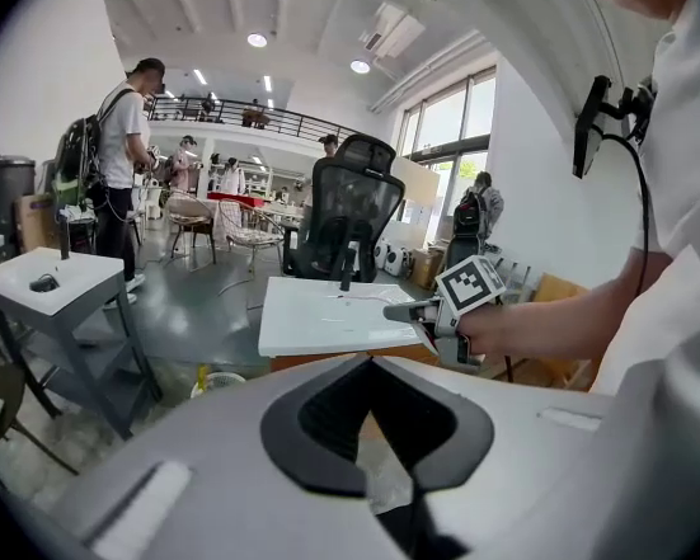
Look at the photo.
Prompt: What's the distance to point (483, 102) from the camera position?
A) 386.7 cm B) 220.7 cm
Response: B

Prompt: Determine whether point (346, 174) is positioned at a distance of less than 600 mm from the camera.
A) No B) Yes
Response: A

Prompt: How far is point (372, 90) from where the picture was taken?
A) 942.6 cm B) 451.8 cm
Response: B

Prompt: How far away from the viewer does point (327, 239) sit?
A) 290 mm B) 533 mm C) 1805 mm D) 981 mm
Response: D

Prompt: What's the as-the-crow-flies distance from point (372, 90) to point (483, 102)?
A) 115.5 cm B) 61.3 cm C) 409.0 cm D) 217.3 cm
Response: C

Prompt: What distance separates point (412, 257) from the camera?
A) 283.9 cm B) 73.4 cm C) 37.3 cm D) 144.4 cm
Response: A

